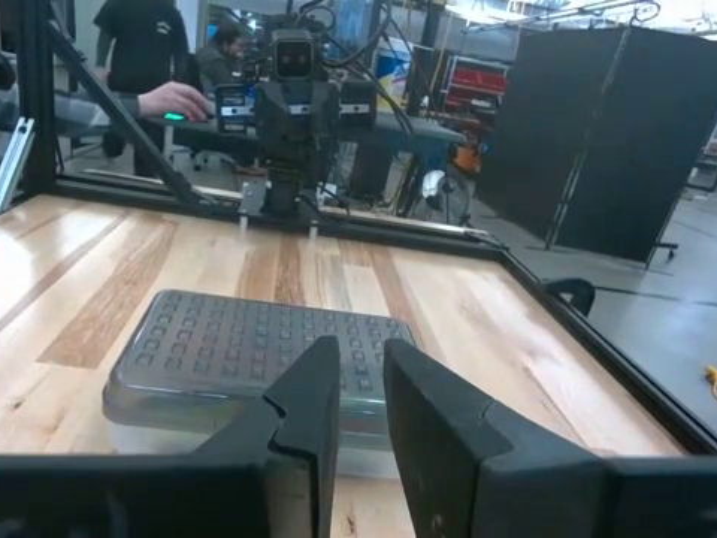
The box @ (241,344) closer than 55cm to the lens?
Yep.
Work out how far the point at (402,369) is from the camera's viewpoint. Measure in centimeters. Use a full sentence.
The distance from the camera to the point at (402,369) comes out to 9cm.
Say the depth of the point at (369,91). Measure in centimeters. Use a full sentence.
From where the picture was taken, the point at (369,91) is about 57cm away.
